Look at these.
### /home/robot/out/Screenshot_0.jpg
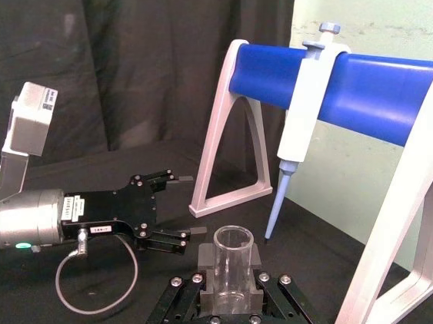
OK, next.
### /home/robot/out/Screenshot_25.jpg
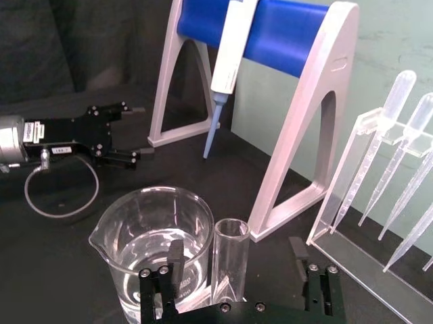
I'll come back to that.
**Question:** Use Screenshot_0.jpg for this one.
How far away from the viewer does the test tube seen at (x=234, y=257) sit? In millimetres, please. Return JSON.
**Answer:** {"result_mm": 137}

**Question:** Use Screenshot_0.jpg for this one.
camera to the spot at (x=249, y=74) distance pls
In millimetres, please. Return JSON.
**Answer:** {"result_mm": 407}

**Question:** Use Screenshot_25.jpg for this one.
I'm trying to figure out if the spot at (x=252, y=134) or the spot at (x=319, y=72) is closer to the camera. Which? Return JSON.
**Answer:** {"result": "spot at (x=319, y=72)"}

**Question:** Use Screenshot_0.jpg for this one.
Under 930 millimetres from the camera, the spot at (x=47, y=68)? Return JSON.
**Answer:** {"result": true}

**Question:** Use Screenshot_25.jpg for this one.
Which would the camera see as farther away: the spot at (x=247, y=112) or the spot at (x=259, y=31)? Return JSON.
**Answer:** {"result": "spot at (x=247, y=112)"}

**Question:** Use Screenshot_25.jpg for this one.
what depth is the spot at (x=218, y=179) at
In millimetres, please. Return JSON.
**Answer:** {"result_mm": 465}

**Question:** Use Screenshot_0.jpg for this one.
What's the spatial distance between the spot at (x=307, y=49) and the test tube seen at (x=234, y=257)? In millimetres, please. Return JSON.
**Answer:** {"result_mm": 231}

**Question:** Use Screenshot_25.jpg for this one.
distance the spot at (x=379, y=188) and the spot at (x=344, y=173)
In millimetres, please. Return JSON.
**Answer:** {"result_mm": 36}

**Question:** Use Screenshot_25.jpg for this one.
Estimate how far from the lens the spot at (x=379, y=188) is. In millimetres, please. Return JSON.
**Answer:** {"result_mm": 273}

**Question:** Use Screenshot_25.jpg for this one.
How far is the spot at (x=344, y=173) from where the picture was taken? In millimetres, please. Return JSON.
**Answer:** {"result_mm": 287}

